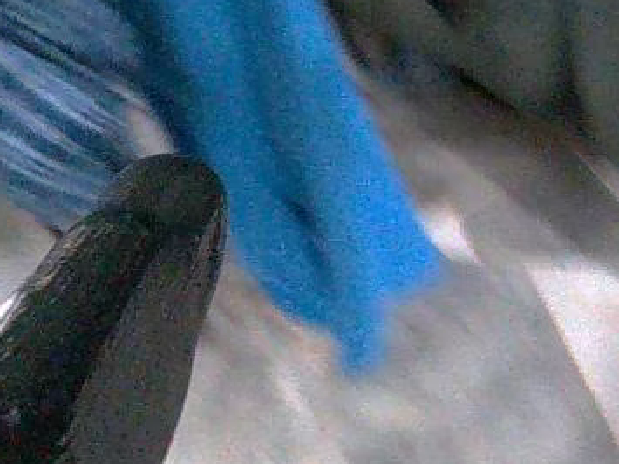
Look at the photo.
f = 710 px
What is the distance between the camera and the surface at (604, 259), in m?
0.925
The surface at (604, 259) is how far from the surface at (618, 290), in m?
0.052
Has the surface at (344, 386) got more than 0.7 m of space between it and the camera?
yes
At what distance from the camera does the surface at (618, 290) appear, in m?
0.892
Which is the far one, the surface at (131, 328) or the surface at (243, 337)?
surface at (243, 337)
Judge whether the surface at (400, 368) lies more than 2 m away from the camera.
no
